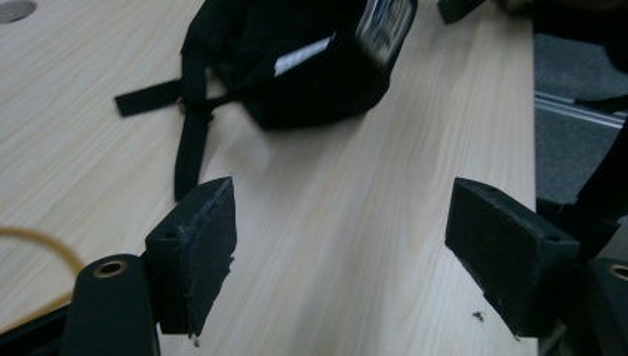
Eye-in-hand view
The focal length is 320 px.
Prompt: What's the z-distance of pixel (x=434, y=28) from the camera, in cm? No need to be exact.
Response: 33 cm

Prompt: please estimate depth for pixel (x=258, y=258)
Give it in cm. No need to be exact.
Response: 19 cm

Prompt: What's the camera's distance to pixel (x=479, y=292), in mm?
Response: 180 mm

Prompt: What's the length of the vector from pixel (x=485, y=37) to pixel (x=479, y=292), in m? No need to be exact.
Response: 0.26 m

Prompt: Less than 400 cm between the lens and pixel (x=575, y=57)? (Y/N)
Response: Y

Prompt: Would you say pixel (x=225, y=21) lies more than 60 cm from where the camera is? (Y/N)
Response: N

